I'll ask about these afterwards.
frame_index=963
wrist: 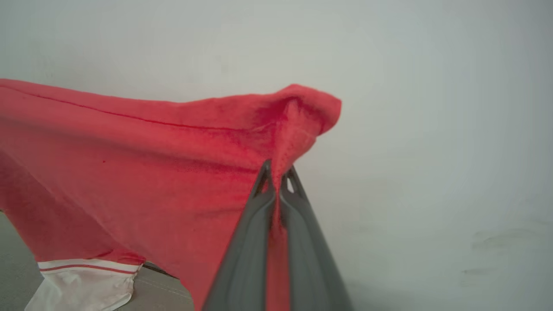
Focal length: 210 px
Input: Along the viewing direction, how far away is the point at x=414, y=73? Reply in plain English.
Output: The estimated depth of the point at x=414, y=73 from the camera is 242 mm.
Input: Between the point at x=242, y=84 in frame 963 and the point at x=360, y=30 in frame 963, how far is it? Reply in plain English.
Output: The real-world distance between the point at x=360, y=30 in frame 963 and the point at x=242, y=84 in frame 963 is approximately 152 mm.
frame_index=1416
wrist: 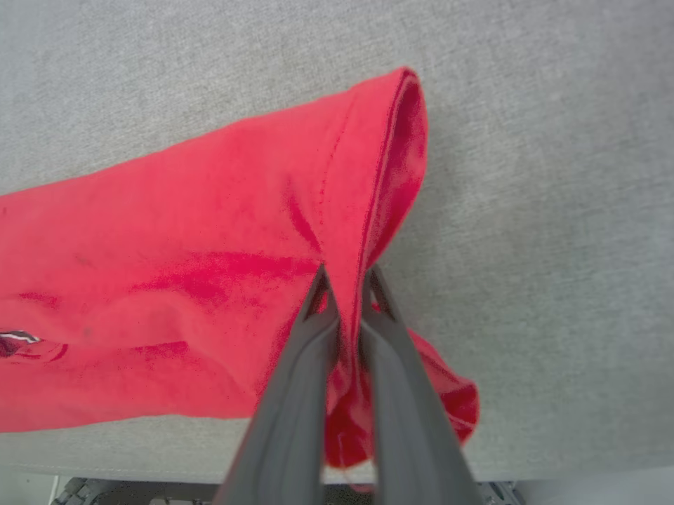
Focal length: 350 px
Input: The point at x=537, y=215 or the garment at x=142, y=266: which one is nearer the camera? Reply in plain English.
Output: From the camera's viewpoint, the closer of the point at x=537, y=215 and the garment at x=142, y=266 is the point at x=537, y=215.
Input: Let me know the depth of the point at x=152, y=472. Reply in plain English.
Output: Relative to the camera, the point at x=152, y=472 sits at a depth of 191 mm.
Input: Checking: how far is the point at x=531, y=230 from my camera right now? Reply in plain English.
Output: The range from the camera to the point at x=531, y=230 is 125 mm.
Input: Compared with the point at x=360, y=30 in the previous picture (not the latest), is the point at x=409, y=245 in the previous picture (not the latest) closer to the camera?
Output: Nope.
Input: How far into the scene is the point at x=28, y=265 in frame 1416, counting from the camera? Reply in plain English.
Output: Along the camera's viewing axis, the point at x=28, y=265 in frame 1416 is 194 mm out.
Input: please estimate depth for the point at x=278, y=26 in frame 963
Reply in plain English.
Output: The distance between the lens and the point at x=278, y=26 in frame 963 is 263 mm.
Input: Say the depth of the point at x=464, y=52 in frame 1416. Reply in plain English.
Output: Along the camera's viewing axis, the point at x=464, y=52 in frame 1416 is 131 mm out.
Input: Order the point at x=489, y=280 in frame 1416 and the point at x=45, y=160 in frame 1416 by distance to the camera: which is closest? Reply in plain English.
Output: Between the point at x=489, y=280 in frame 1416 and the point at x=45, y=160 in frame 1416, the one more in the foreground is the point at x=489, y=280 in frame 1416.
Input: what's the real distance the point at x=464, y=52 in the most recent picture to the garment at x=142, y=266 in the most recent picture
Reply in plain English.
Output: As the crow flies, the point at x=464, y=52 in the most recent picture to the garment at x=142, y=266 in the most recent picture is 174 mm.
